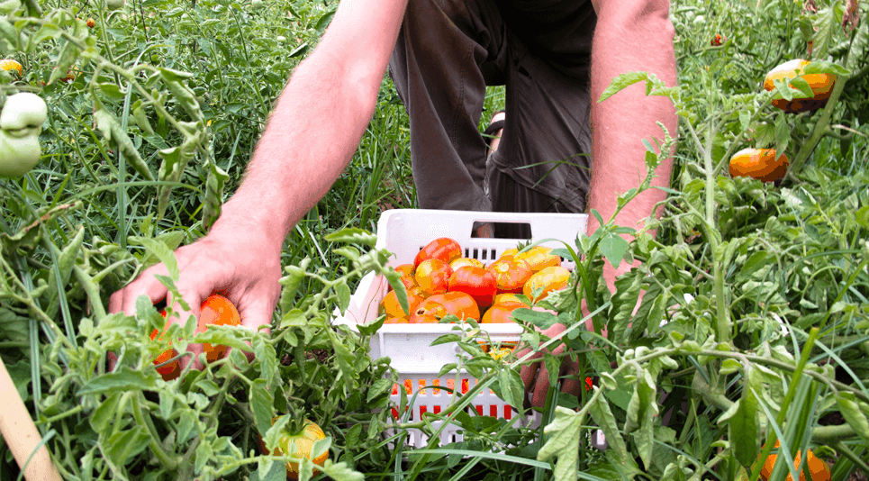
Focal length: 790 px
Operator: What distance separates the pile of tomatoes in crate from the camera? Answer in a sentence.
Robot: In camera coordinates, the pile of tomatoes in crate has a depth of 114.7 cm.
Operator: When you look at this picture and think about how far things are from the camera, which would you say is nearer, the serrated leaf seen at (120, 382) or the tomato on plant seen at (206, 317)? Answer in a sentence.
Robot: Of the tomato on plant seen at (206, 317) and the serrated leaf seen at (120, 382), the one nearer the lens is the serrated leaf.
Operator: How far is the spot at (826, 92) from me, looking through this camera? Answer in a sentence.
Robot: The distance from the camera to the spot at (826, 92) is 98.8 cm.
